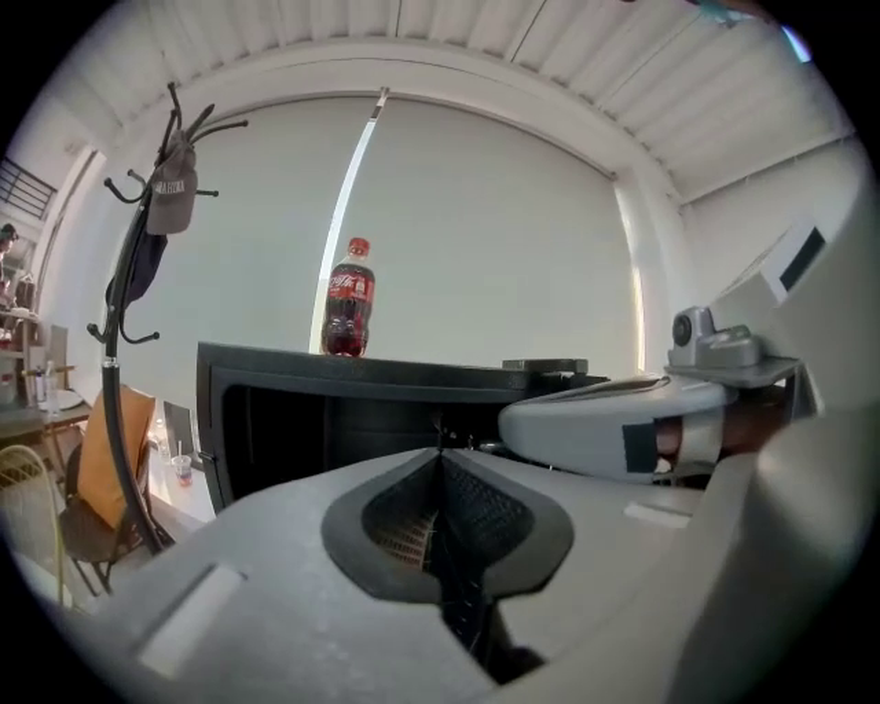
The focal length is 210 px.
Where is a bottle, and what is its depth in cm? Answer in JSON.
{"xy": [348, 299], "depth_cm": 23.7}
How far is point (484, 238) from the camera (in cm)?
82.3
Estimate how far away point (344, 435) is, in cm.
45.1
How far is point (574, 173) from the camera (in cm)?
99.0
